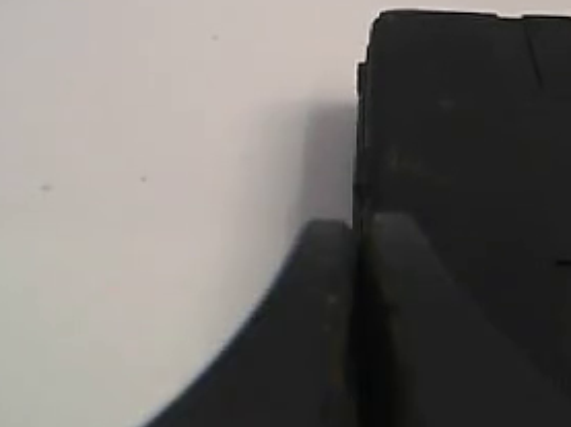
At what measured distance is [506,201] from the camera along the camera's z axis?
1.177 ft

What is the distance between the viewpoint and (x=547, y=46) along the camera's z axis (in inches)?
17.78

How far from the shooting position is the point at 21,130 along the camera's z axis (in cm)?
50.3

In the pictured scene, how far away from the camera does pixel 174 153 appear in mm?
486

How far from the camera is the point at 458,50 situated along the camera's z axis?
448 mm

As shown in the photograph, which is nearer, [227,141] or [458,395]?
[458,395]

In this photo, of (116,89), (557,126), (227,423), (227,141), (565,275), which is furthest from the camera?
(116,89)

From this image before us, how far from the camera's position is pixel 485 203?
357mm

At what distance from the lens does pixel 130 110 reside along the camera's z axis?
51.8 cm

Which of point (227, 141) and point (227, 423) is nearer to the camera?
point (227, 423)

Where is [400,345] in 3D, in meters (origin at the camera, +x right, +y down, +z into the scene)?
(0.010, 0.011, 0.089)

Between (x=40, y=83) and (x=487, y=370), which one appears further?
(x=40, y=83)

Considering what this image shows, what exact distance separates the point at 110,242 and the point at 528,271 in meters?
0.19

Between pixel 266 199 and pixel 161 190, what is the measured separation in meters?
0.05

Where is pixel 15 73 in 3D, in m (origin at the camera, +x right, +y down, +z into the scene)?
(-0.144, -0.075, 0.547)

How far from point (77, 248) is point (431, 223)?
161 mm

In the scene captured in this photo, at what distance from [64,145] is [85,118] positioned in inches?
0.93

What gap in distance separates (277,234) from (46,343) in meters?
0.10

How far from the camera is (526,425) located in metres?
0.07

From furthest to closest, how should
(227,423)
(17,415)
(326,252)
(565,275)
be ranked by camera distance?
(17,415) > (565,275) > (326,252) > (227,423)

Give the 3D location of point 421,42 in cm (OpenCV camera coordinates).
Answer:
(6.2, -7.7, 45.5)

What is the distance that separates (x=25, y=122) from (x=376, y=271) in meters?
0.43

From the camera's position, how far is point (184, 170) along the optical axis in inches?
18.74
